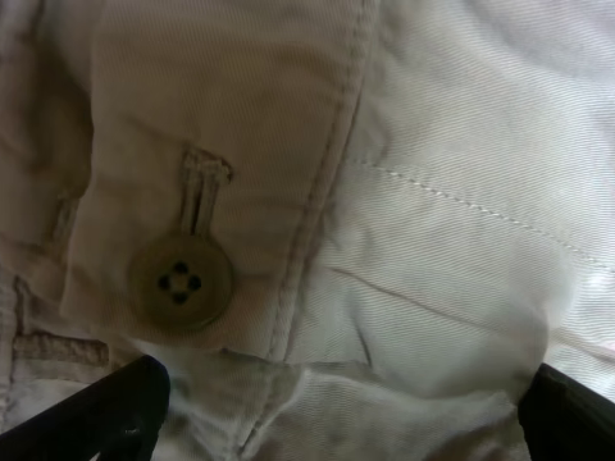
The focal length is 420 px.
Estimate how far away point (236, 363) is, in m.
0.101
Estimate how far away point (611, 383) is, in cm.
10.3
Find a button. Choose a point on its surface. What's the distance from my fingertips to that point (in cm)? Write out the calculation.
Where the fingertips would meet: pixel (342, 379), depth ≈ 9.5 cm
Button: pixel (181, 273), depth ≈ 9.3 cm
Ahead = object depth - fingertip depth = 9.3 - 9.5 = -0.2 cm
Right of the fingertips ≈ -3.6 cm
Down from the fingertips ≈ -2.4 cm
Total distance = √(ahead² + right² + down²) = √((-0.2)² + (-3.6)² + (-2.4)²) = 4.3 cm
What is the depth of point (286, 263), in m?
0.094
